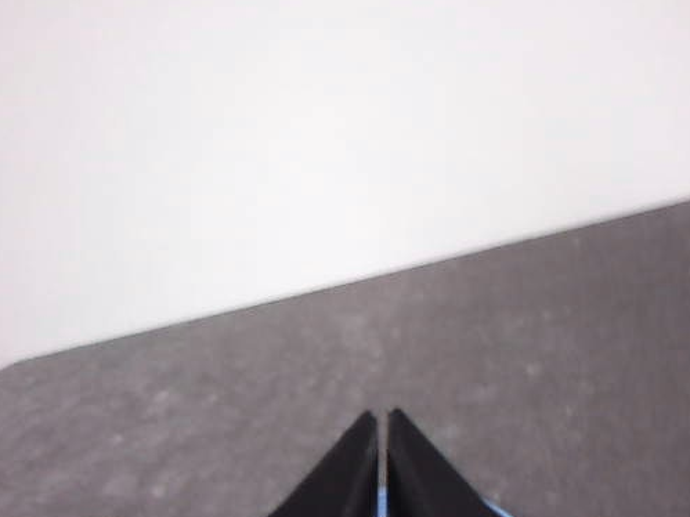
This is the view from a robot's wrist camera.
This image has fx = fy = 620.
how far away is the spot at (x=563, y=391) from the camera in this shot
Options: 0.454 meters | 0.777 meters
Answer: 0.454 meters
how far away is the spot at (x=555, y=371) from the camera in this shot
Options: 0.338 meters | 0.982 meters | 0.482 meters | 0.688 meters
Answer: 0.482 meters
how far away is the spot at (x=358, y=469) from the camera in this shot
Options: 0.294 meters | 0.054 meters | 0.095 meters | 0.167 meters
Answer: 0.095 meters
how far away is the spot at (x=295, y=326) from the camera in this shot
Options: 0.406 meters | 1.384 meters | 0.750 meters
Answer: 0.750 meters
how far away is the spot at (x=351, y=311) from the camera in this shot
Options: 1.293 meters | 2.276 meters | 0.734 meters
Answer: 0.734 meters
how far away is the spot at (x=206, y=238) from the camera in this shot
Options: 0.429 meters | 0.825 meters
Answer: 0.825 meters
